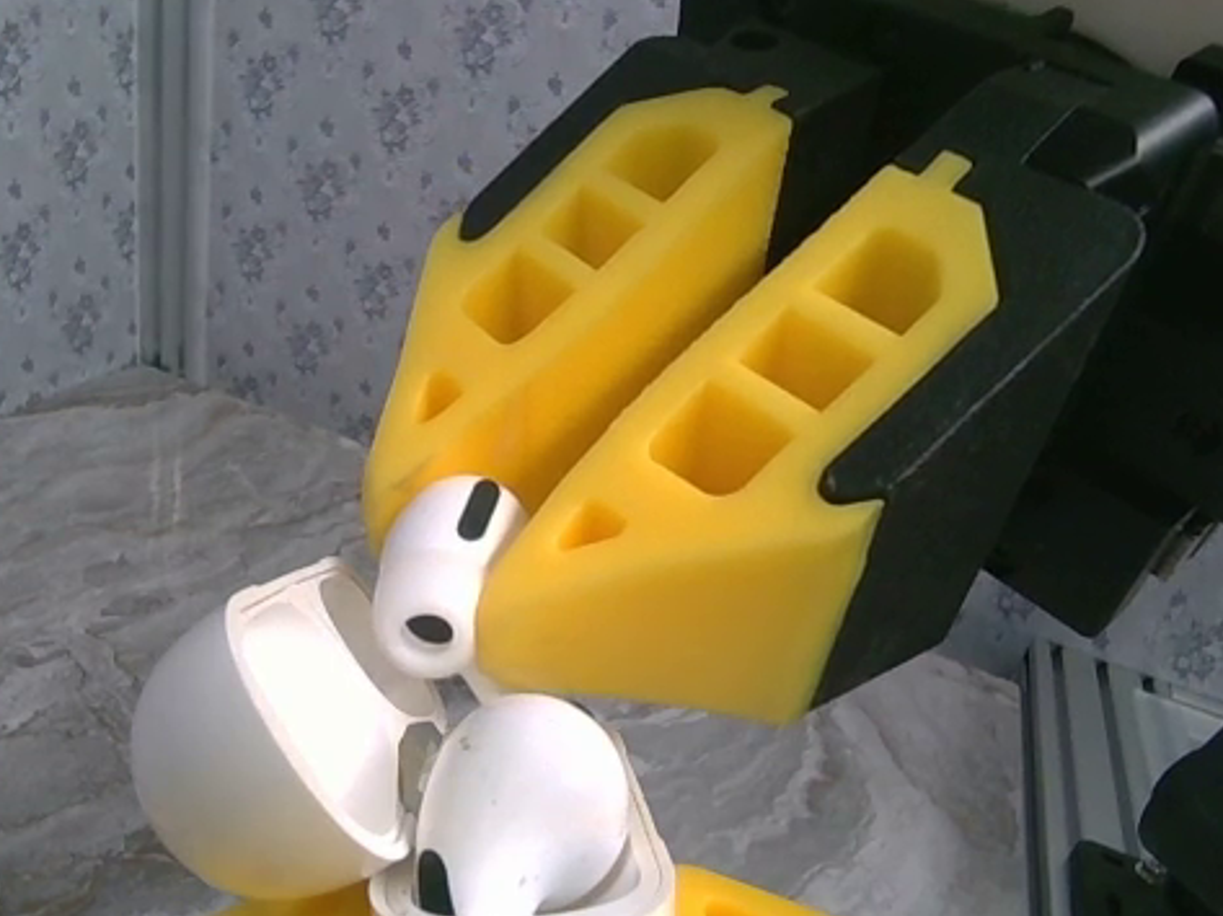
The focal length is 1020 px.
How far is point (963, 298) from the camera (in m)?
0.093
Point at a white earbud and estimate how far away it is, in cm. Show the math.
Location: (526, 813)
Edge pixels: (420, 807), (629, 807)
Size in pixels = 629 - 420 = 209 px
Actual size: about 1.5 cm
Distance = focal length * actual size / size in pixels = 1020 * 1.5 / 209 = 7.3 cm
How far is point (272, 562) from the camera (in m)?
0.622
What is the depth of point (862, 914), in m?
0.460
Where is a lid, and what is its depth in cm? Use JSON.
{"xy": [272, 723], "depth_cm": 6.9}
